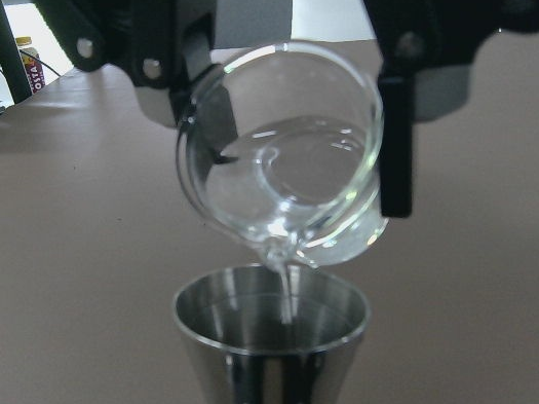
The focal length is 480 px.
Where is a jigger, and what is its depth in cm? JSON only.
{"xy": [261, 378], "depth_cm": 10.8}
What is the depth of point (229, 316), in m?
0.137
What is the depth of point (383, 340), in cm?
33.6
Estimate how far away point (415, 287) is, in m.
0.380
